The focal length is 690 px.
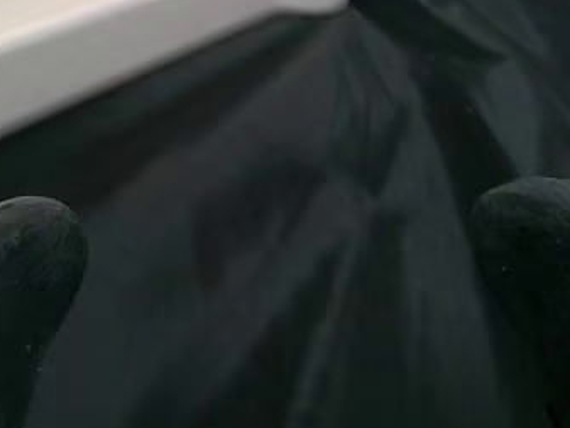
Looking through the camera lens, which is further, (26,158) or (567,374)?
(26,158)

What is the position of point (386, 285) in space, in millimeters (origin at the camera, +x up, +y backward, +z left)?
(-21, -216, -31)

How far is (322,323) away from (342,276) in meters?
0.021

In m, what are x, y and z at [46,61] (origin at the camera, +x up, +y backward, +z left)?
(0.056, -0.242, 0.089)

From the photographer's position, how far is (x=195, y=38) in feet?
1.021

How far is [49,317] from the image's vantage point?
0.087 meters

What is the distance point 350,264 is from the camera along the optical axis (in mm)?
220

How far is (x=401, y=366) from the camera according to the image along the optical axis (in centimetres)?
19.2

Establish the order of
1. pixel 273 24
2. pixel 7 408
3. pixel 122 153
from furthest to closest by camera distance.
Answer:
pixel 273 24
pixel 122 153
pixel 7 408

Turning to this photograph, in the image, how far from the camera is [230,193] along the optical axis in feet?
0.782

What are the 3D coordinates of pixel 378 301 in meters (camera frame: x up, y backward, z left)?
(-0.026, -0.210, -0.027)

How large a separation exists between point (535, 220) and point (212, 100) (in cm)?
21.0

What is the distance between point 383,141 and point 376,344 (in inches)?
4.14

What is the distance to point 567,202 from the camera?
91mm

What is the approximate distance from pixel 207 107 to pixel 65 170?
0.234ft

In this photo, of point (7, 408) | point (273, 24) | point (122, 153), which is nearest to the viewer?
point (7, 408)

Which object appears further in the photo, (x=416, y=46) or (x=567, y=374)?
(x=416, y=46)

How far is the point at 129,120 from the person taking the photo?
10.35 inches

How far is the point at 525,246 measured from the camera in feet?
0.303

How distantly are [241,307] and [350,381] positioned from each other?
3.7 cm

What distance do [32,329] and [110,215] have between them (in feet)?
0.466

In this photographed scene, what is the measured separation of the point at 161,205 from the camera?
0.228 m
